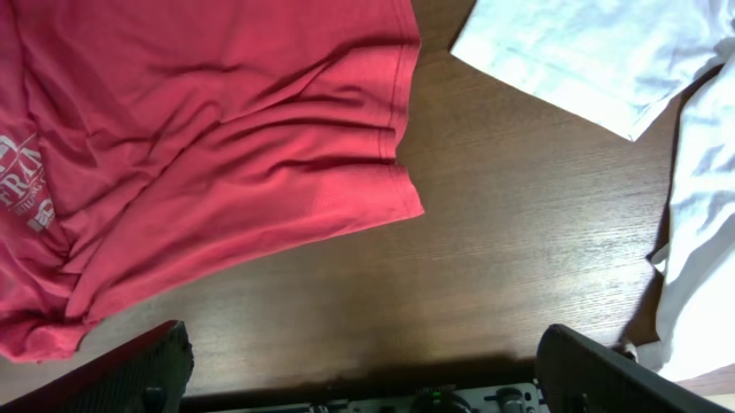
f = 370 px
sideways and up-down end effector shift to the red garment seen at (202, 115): left 161 mm and up 0 mm
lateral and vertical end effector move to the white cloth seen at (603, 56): right 194 mm and up 56 mm
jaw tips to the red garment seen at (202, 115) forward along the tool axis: 296 mm
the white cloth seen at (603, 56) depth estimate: 302 mm
